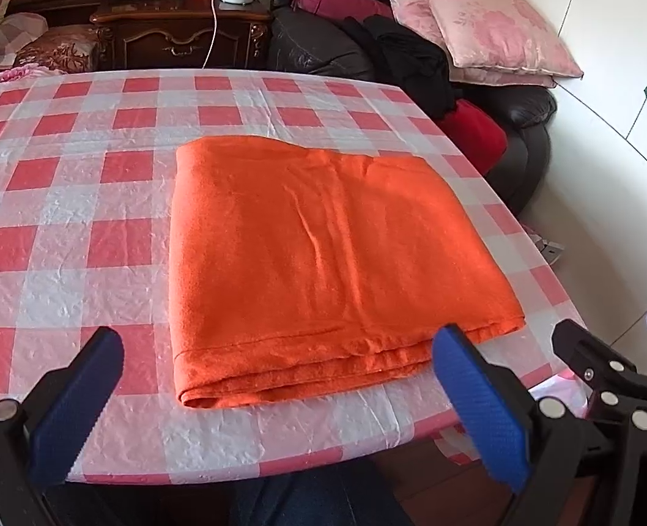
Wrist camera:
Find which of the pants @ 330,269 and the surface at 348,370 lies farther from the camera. the pants @ 330,269
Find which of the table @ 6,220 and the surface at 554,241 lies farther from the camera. the surface at 554,241
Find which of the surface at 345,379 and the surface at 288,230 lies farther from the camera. the surface at 288,230
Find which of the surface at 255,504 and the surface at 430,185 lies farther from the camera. the surface at 430,185
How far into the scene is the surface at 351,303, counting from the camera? about 295 mm
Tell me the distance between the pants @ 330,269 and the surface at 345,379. about 92 mm
